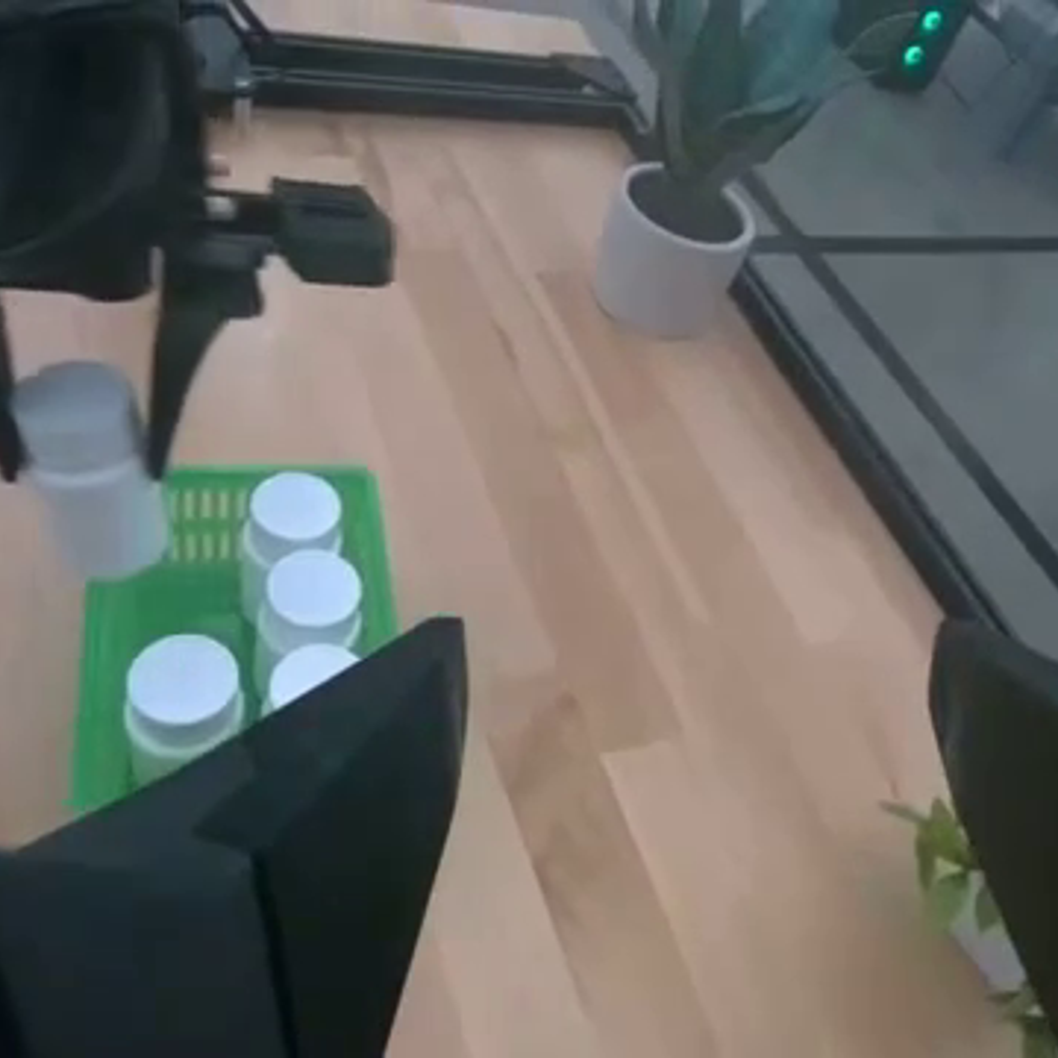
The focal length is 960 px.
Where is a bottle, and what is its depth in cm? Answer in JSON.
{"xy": [77, 407], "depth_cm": 29.4}
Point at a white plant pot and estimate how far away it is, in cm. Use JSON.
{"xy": [665, 274], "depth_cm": 61.6}
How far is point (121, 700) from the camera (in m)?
0.36
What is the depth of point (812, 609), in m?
0.54
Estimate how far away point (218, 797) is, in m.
0.07
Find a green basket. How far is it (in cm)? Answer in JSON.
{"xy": [174, 601], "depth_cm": 42.5}
